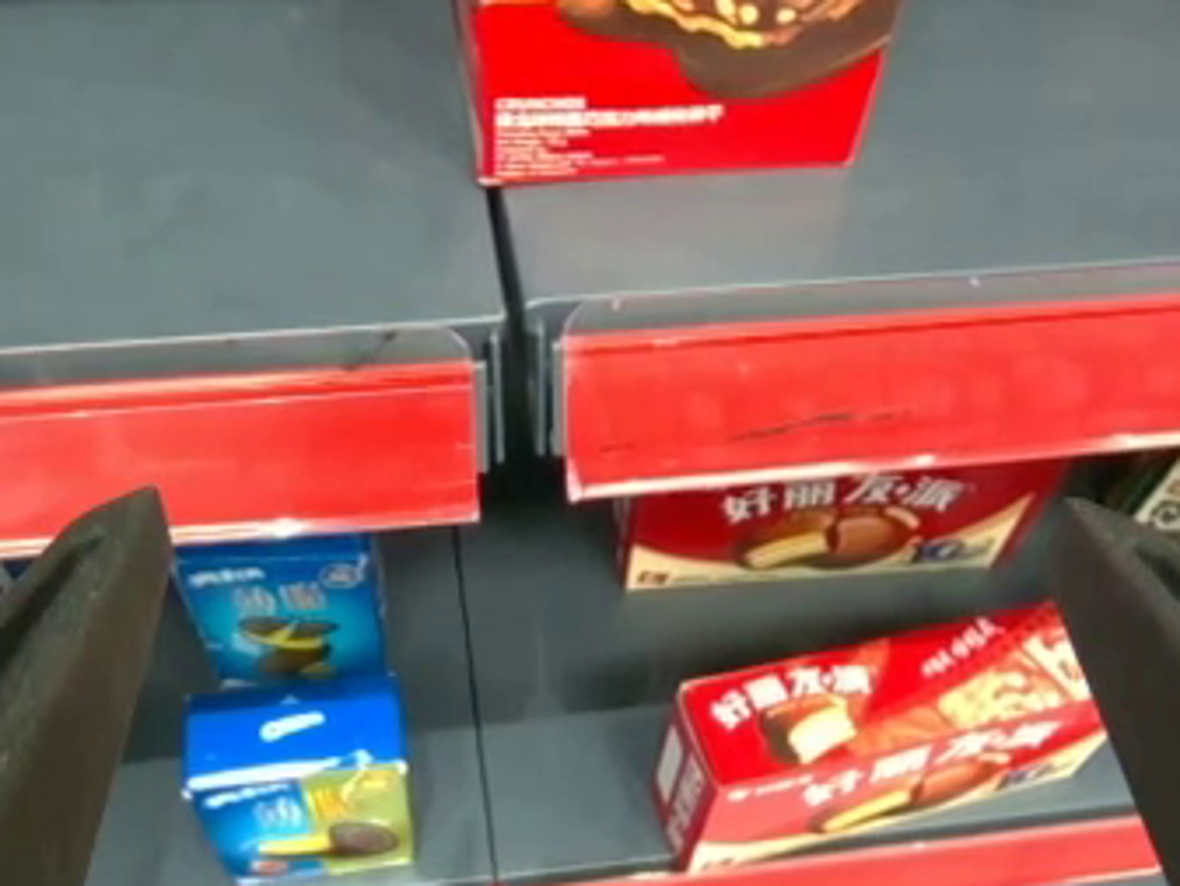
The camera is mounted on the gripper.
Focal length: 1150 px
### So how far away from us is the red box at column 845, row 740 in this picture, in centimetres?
The depth is 57.2 cm.

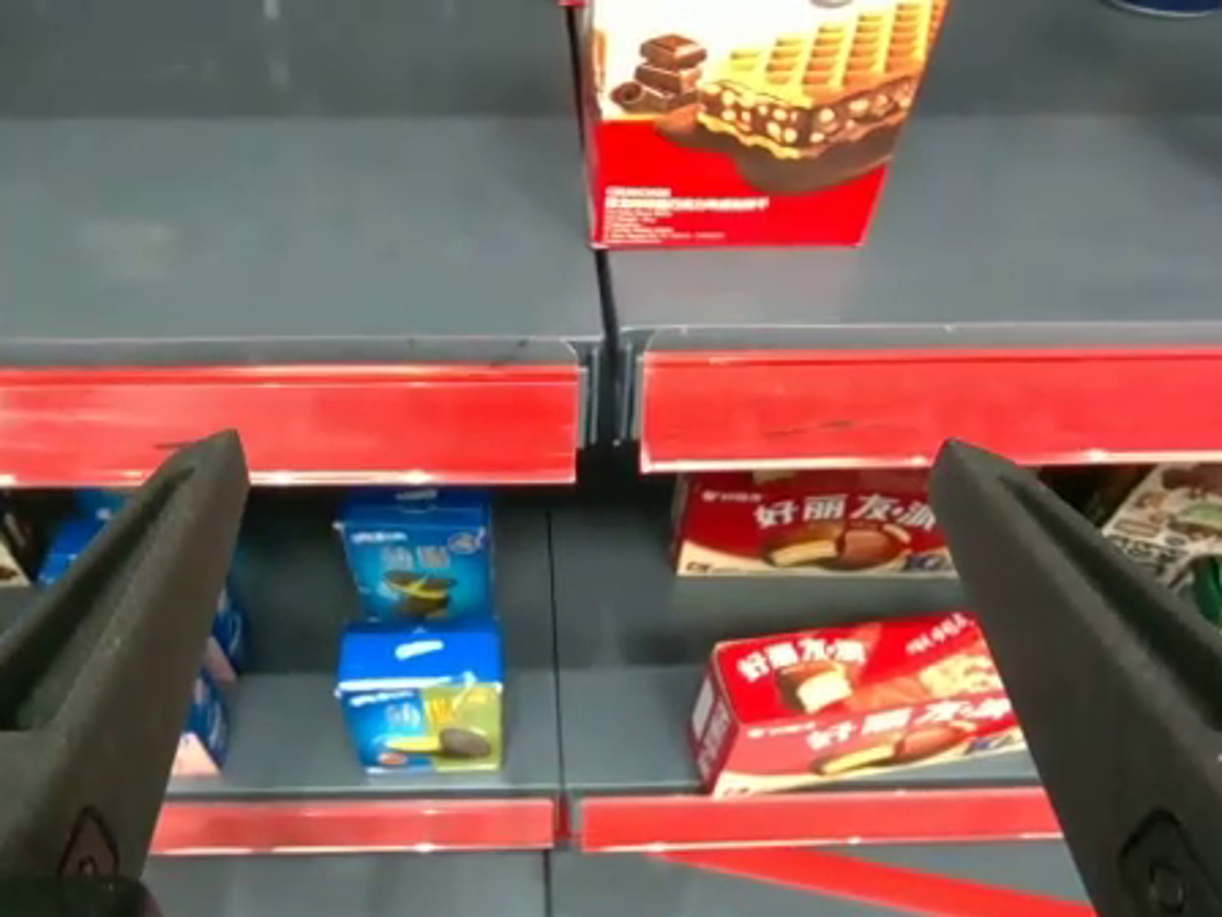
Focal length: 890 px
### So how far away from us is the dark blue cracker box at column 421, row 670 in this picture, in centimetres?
The depth is 55.3 cm.

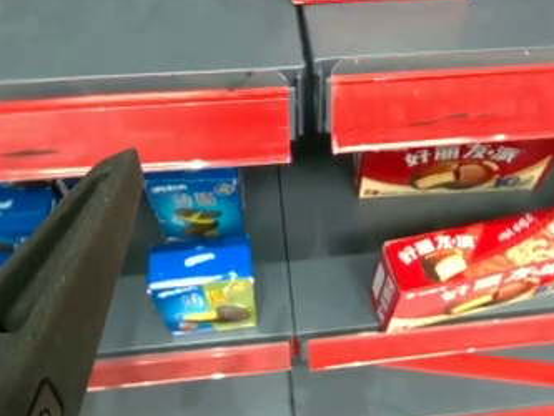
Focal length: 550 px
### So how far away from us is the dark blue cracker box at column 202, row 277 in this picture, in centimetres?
The depth is 53.2 cm.

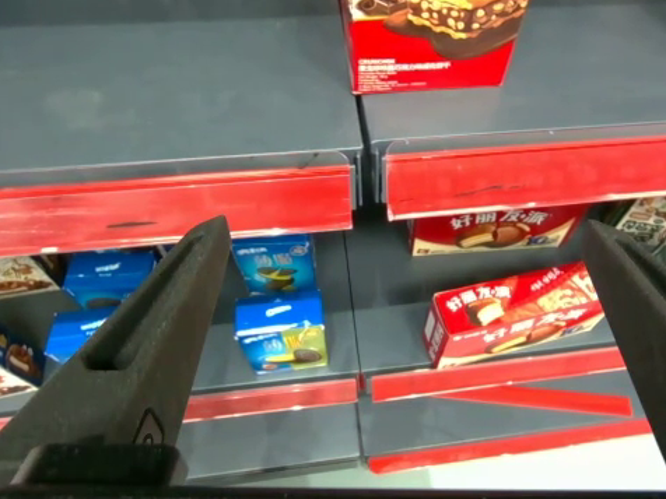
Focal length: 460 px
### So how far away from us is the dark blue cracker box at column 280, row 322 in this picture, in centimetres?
The depth is 53.1 cm.

